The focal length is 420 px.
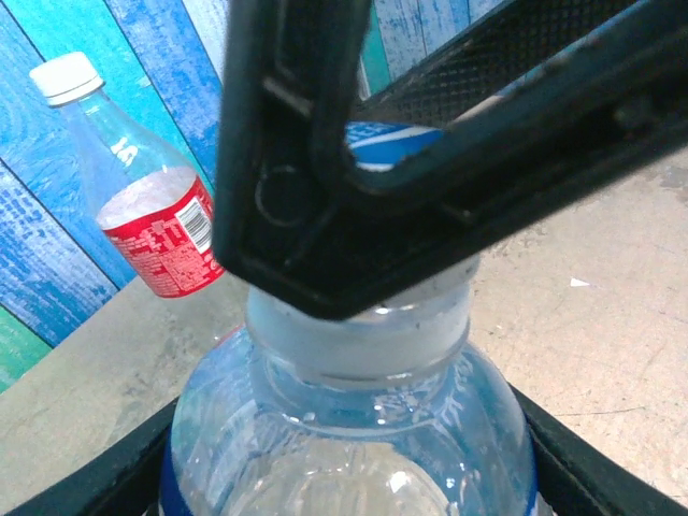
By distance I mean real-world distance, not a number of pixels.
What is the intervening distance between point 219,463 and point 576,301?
33.0 centimetres

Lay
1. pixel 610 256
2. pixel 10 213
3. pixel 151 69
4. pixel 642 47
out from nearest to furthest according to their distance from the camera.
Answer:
1. pixel 642 47
2. pixel 610 256
3. pixel 10 213
4. pixel 151 69

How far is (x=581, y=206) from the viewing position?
0.403m

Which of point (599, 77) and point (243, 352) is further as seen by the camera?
point (243, 352)

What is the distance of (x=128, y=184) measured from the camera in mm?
250

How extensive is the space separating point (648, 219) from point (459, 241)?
16.57 inches

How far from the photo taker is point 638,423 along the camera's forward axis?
9.91 inches

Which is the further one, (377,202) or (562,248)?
(562,248)

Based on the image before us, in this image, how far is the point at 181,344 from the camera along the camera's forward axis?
412 mm

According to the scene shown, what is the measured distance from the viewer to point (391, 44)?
732 mm

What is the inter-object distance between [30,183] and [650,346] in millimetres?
579

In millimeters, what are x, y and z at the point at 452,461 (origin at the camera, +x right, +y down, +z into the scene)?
(16, 31, 64)

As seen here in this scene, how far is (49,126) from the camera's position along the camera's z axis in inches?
17.42

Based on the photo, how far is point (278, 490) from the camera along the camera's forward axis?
6.1 centimetres

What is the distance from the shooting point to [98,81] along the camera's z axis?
22.9cm

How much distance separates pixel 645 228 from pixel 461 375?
0.377 meters

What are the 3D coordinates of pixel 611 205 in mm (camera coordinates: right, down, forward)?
(250, -50, 392)

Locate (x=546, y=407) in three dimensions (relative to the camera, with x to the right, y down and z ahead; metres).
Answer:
(0.132, 0.098, 0.274)

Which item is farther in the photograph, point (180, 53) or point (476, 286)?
point (180, 53)

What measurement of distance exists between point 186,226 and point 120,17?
369 millimetres

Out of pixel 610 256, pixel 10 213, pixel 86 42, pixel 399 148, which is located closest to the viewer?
pixel 399 148

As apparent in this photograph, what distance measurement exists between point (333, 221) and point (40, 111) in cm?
53.1

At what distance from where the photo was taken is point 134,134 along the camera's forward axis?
250mm
